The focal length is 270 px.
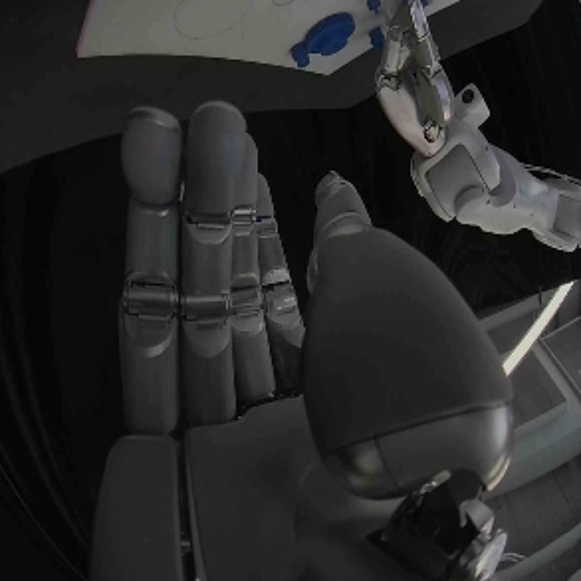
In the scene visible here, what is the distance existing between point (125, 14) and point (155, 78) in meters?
0.10

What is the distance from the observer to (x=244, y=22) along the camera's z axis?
0.590 feet

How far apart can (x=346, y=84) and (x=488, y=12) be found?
335mm

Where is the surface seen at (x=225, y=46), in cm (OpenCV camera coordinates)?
(-6.7, -18.0, 20.3)

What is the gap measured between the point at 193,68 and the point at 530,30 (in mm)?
1687

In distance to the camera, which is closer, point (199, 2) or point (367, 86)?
point (199, 2)

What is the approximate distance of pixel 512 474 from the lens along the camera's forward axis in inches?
56.98

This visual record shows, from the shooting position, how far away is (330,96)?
557mm

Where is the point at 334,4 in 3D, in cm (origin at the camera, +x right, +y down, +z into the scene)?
(3.8, -22.6, 19.7)

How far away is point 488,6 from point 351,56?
27.6 centimetres

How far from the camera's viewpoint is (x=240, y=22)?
17.8 centimetres

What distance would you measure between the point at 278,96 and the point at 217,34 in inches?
10.36

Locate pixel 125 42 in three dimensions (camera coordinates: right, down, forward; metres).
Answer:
(-0.124, -0.134, 0.136)

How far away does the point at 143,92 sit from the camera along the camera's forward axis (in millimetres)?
213

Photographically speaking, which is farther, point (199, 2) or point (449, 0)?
point (449, 0)

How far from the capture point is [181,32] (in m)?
0.16

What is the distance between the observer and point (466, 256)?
4.232 ft

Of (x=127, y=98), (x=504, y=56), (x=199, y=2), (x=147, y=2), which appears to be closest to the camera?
(x=147, y=2)

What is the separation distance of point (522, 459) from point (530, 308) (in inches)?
44.78

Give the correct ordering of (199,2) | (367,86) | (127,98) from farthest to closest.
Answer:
1. (367,86)
2. (127,98)
3. (199,2)

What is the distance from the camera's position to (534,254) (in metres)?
1.12

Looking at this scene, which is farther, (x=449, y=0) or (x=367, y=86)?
(x=367, y=86)

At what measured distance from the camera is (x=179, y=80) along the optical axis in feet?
0.75
